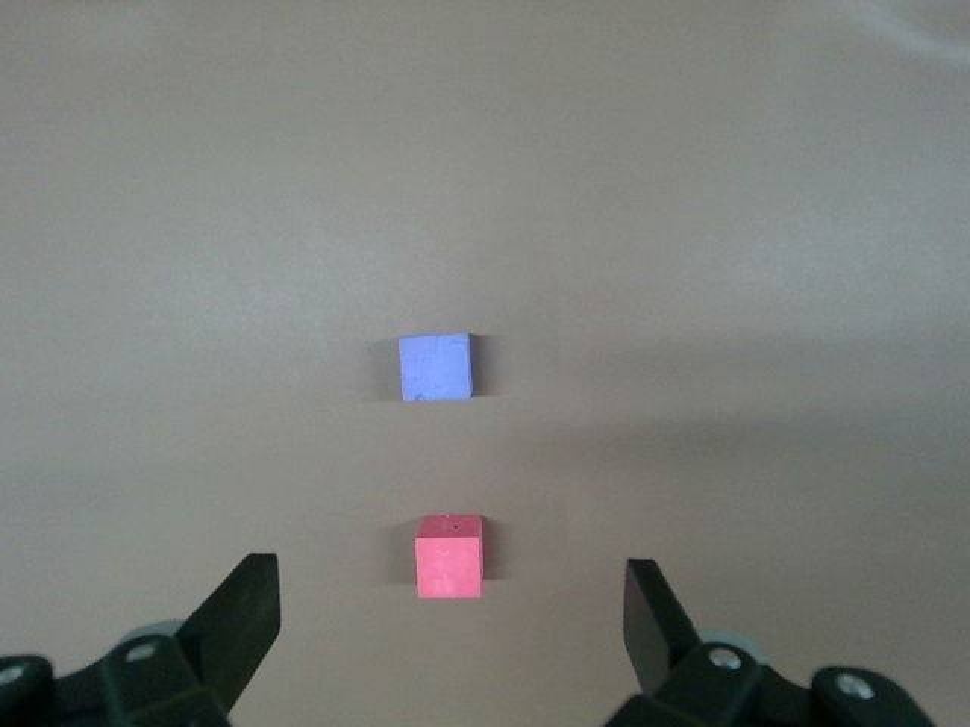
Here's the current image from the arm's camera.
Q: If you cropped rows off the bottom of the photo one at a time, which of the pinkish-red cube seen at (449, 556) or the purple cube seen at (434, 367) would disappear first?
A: The pinkish-red cube
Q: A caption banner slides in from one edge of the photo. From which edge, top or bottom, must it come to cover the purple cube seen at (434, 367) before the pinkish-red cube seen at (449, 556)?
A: Top
